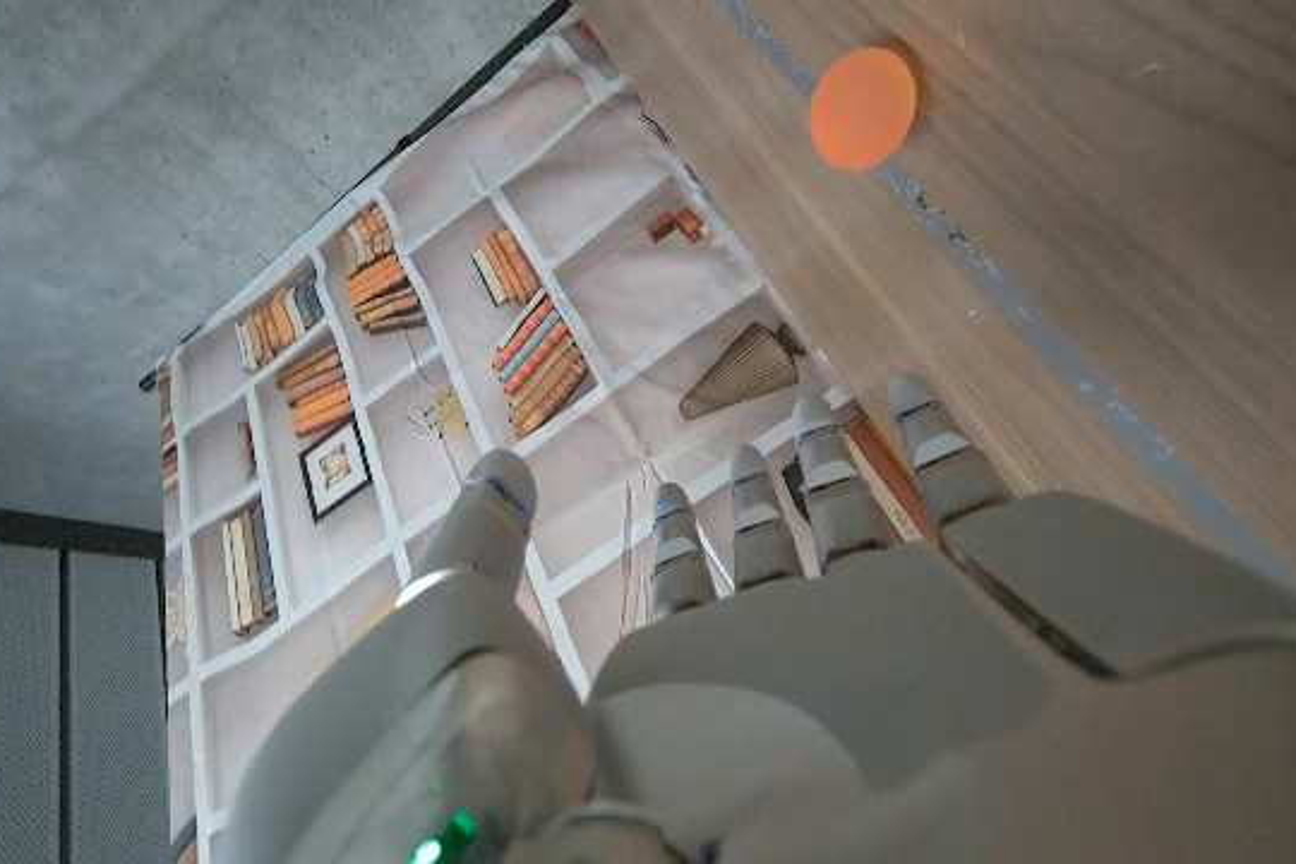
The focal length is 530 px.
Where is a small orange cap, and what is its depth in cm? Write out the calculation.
Location: (862, 109)
Edges: (826, 71), (900, 146)
Size in the image = sqrt((900 - 826)^2 + (146 - 71)^2) = 105 px
Real size: about 4.3 cm
Depth = focal length * real size / size in the image = 530 * 4.3 / 105 = 21.7 cm
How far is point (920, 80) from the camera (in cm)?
21.7
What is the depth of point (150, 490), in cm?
120.3
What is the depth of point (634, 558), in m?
0.500
